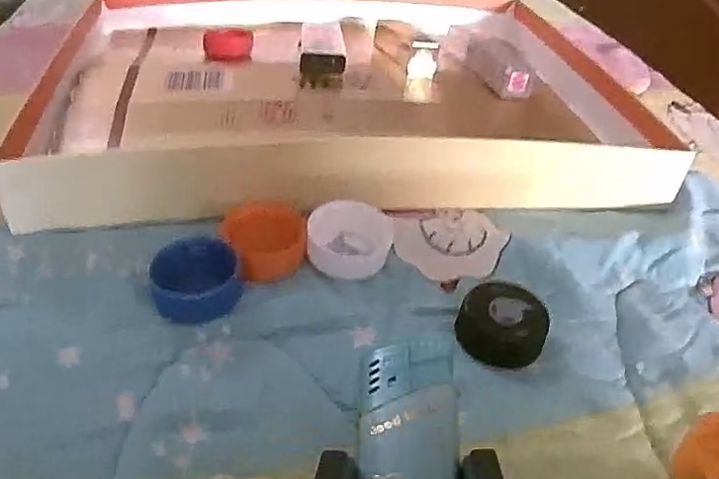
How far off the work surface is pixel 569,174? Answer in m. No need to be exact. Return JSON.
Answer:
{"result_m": 0.02}
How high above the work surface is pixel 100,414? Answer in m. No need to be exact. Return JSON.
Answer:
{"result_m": 0.00}
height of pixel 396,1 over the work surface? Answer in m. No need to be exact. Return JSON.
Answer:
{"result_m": 0.02}
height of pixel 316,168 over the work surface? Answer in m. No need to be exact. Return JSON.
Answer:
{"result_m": 0.02}
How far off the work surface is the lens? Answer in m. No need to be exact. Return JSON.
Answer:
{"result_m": 0.14}
